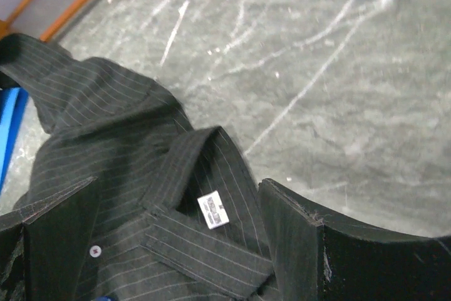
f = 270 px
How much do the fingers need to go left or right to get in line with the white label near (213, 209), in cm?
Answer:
right by 2.8 centimeters
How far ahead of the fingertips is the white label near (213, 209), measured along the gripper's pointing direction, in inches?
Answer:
1.8 inches
